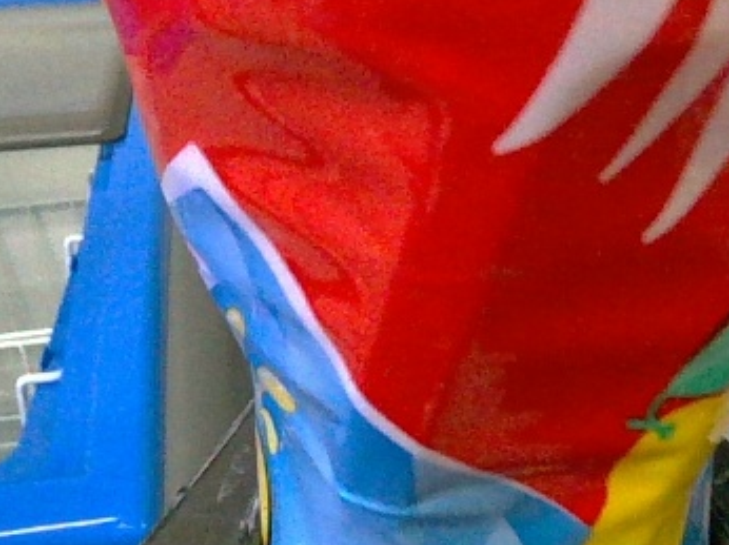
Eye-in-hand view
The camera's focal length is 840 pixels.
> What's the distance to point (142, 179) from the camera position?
469 millimetres
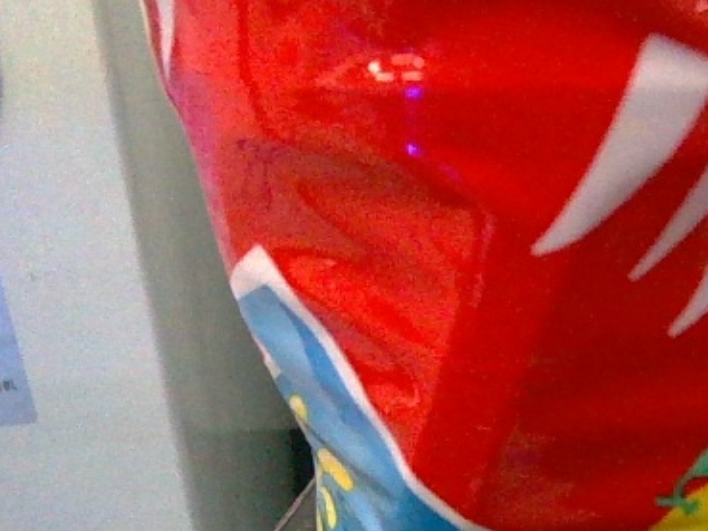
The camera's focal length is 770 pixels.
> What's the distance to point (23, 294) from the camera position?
254 millimetres
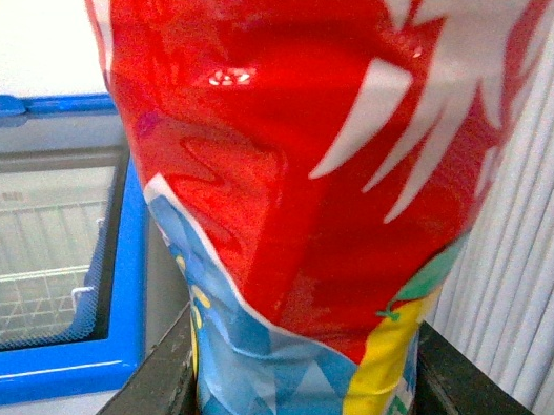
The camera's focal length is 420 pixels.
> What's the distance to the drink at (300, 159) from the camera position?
52 millimetres
